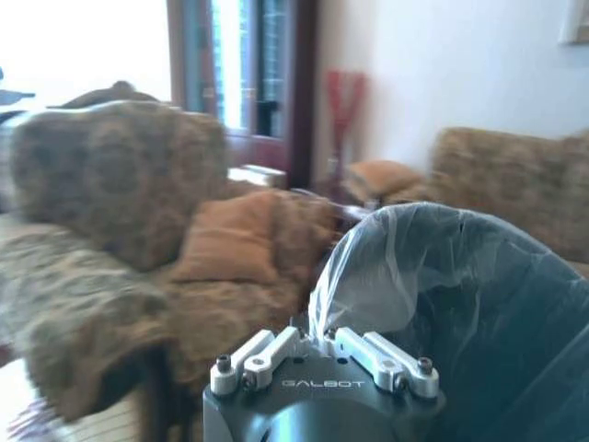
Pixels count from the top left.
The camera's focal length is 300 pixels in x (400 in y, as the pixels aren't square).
Tell me: pixel (263,87) or pixel (474,121), which is nearer the camera?
Pixel (474,121)
What distance is pixel (59,22) from the camera at? Round it. Don't use digits.
Eight feet
From where this photo was taken, how far away is pixel (51,231)? Round it. Don't use digits.
Three feet
Need the farther of pixel (423,75) and pixel (276,195) from the camera.
Pixel (423,75)
What's the camera depth reading for pixel (555,235)? Round it. Don't use digits.
Six feet
